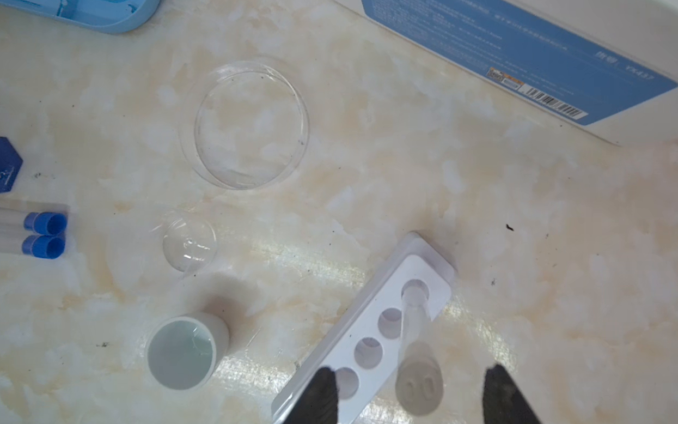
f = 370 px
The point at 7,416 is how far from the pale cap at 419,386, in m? 0.340 meters
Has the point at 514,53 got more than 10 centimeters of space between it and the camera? yes
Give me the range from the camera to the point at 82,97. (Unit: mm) 319 millimeters
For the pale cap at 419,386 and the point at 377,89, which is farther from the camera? the point at 377,89
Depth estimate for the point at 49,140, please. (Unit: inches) 12.7 inches
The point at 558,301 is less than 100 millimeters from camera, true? no
